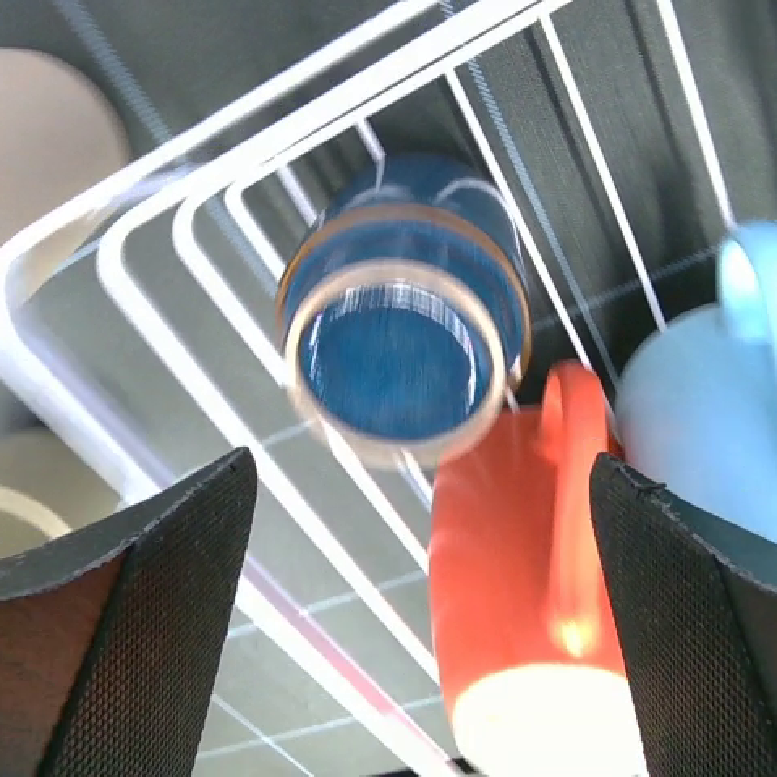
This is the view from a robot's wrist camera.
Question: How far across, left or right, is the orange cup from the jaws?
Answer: Right: 1.2in.

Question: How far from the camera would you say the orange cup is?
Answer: 6.5in.

